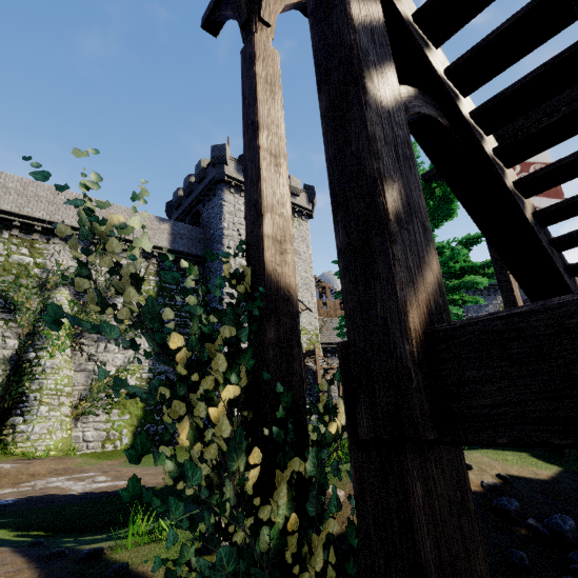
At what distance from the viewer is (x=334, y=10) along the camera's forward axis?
178 centimetres

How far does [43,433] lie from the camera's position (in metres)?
17.9

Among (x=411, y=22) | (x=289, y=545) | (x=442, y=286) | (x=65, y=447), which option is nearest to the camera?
(x=442, y=286)

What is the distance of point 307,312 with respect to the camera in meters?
30.1

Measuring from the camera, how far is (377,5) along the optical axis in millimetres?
1985

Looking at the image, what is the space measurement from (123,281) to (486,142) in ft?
9.57

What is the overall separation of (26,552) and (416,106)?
6.48 metres

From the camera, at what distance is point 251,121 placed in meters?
3.15

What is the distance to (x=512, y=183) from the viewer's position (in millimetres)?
2856

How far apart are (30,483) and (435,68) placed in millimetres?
16593

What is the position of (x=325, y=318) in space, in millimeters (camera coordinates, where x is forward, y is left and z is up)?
(33809, -3743, -2977)

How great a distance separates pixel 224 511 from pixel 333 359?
3241cm

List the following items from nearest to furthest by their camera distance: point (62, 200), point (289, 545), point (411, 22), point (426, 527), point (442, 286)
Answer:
point (426, 527) → point (442, 286) → point (289, 545) → point (411, 22) → point (62, 200)

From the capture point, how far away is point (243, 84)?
134 inches

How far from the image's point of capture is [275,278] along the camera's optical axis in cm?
263

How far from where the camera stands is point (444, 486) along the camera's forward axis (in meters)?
1.19

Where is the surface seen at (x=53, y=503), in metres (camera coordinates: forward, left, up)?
(9.08, 6.17, -5.64)

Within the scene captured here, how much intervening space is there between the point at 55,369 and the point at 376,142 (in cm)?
2283

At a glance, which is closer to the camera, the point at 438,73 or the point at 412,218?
the point at 412,218

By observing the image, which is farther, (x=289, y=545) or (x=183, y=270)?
(x=183, y=270)

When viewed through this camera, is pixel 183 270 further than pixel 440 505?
Yes

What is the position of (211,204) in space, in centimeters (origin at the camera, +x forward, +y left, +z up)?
(2908, 662, 719)

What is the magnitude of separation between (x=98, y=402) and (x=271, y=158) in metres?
22.6
